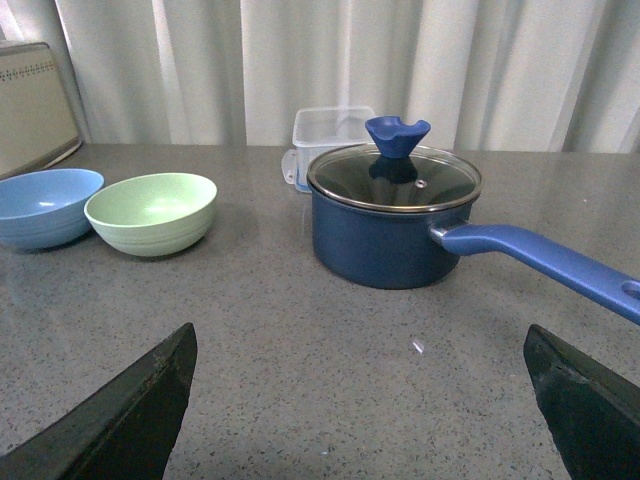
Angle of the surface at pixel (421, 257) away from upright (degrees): 5
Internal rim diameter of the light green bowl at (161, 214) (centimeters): 12.8
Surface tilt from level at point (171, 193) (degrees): 70
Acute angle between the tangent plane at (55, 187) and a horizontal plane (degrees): 62
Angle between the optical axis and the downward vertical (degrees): 59
